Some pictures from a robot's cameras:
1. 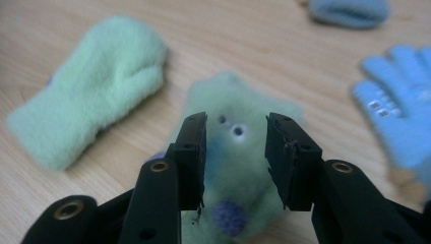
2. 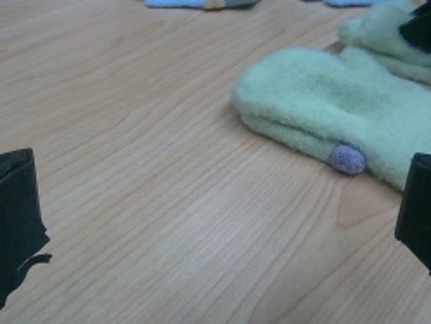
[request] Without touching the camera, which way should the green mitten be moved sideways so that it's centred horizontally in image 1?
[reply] right
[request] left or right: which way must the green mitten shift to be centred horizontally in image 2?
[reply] left
